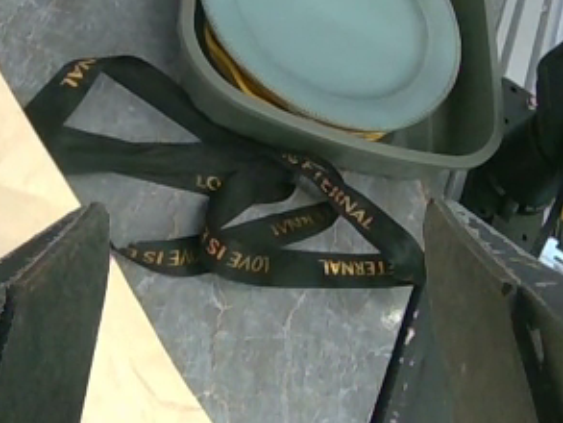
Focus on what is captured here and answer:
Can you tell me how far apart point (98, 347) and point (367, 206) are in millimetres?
182

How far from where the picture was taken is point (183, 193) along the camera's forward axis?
1.629 ft

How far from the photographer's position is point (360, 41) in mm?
574

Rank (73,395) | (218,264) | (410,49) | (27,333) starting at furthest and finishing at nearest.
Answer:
(410,49)
(218,264)
(73,395)
(27,333)

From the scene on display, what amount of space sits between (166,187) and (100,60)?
0.097 meters

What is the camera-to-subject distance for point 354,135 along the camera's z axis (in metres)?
0.533

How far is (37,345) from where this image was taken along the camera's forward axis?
10.6cm

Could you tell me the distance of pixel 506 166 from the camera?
1.910 feet

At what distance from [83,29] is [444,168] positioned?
0.268 m

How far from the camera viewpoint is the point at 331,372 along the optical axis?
492 millimetres

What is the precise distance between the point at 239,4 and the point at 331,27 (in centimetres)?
7.8

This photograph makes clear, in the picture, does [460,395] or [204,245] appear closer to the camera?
[460,395]

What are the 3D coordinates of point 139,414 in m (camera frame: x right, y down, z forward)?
(-0.079, 0.111, 0.430)

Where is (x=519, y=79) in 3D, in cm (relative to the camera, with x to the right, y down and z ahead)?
(22.0, -12.2, 68.9)

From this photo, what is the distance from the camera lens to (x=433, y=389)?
0.515 metres

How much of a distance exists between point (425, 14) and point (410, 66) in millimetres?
57

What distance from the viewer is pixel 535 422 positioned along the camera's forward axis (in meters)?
0.092

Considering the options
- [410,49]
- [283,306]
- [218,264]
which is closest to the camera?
[218,264]

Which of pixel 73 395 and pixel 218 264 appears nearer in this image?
pixel 73 395

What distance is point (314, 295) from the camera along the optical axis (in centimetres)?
50.8

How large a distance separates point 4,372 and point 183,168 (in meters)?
0.410

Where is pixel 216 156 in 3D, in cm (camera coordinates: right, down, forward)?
(-4.4, -3.8, 51.1)

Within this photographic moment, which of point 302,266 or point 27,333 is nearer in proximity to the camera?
point 27,333
